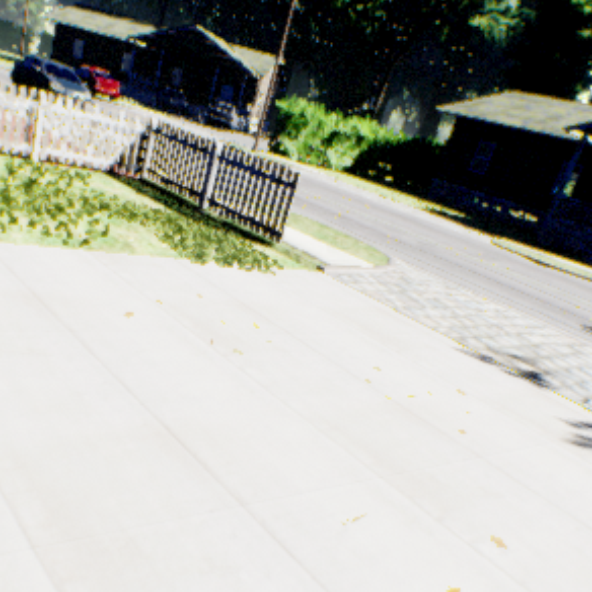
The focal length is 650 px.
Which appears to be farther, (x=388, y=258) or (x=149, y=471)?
(x=388, y=258)

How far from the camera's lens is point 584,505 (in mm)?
5057

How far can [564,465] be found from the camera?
5749 mm

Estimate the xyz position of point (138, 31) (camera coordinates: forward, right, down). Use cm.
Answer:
(6481, -1522, -2441)

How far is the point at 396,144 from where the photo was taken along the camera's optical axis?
40.8 metres

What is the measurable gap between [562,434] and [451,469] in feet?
6.85

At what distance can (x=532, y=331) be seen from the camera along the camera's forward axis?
1070 centimetres

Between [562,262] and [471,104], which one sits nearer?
[562,262]

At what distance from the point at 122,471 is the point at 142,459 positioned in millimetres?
207

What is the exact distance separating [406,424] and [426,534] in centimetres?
167

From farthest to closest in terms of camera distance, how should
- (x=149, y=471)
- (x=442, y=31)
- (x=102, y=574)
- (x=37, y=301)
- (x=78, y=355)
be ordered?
(x=442, y=31) → (x=37, y=301) → (x=78, y=355) → (x=149, y=471) → (x=102, y=574)

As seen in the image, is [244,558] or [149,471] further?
[149,471]

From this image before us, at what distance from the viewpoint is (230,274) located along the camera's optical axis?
8.82 meters

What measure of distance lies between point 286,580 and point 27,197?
8340mm

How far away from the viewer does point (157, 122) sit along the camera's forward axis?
14.5 meters

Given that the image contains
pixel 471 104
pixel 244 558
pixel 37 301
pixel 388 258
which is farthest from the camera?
pixel 471 104

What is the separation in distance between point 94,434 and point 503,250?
20077 millimetres

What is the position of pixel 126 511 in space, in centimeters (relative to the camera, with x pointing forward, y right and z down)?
(322, -90, 114)

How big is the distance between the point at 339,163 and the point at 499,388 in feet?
105

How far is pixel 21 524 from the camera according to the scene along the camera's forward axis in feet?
9.44

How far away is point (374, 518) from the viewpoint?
12.9 feet

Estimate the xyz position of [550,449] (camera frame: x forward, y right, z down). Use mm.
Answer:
(6030, 2288, 1429)

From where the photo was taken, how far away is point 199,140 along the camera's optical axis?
43.8 ft
